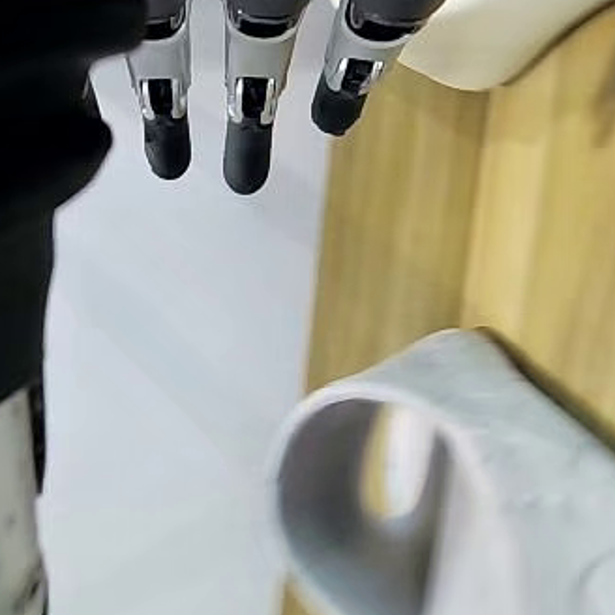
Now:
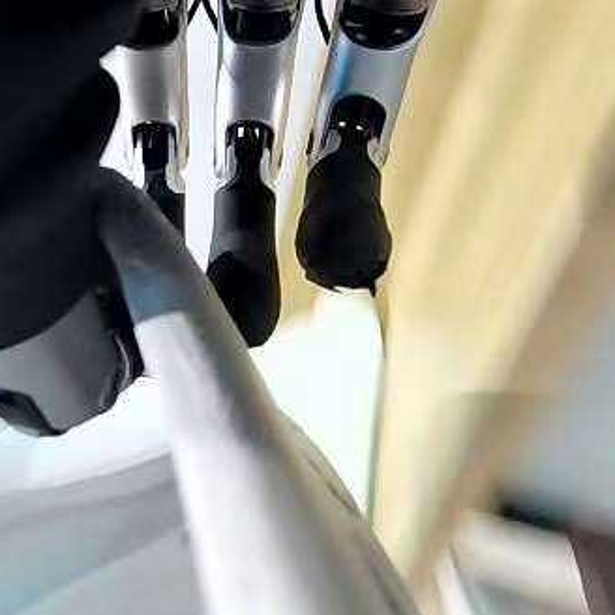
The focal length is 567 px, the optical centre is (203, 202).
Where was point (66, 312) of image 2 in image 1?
on the gripper
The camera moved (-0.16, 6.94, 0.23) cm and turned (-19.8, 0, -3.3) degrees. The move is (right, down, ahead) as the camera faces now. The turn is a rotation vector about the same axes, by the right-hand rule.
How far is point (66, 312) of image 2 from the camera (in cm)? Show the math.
Match in image 1: it moves with the camera, so can't triangulate
Estimated depth ≈ 8.5 cm
